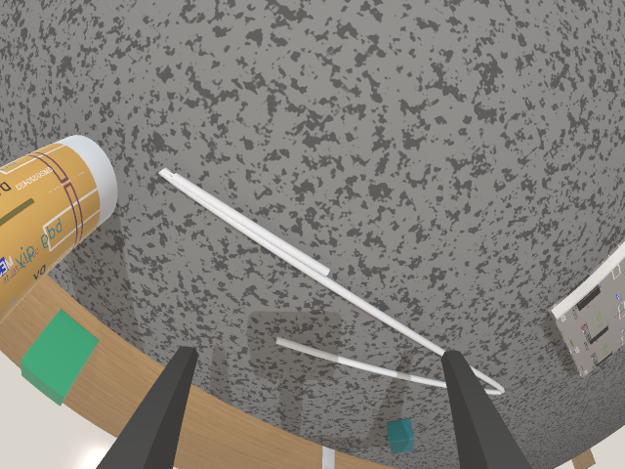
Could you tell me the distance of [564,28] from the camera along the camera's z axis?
7.7 centimetres

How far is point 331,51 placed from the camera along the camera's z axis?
9.6 centimetres

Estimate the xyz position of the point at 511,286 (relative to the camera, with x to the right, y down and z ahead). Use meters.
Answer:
(0.111, 0.029, 0.144)

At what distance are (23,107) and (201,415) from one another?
249.6 centimetres

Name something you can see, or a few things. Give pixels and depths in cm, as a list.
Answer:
- block (400,436): 20.5 cm

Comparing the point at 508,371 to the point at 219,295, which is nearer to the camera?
the point at 219,295

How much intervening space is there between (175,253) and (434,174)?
0.127m

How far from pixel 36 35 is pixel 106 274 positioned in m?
0.145

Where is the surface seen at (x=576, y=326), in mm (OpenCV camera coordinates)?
(179, 63, 145)

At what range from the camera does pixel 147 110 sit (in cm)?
10.9

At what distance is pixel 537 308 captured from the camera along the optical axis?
15.2cm

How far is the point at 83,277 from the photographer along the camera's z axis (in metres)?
0.160

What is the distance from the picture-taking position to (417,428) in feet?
0.757

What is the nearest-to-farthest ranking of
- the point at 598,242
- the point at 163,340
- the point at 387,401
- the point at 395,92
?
1. the point at 395,92
2. the point at 598,242
3. the point at 163,340
4. the point at 387,401

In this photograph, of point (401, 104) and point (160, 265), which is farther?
point (160, 265)

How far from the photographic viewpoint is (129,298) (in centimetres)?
16.4

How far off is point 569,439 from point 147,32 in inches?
28.57

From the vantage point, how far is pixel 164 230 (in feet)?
0.451
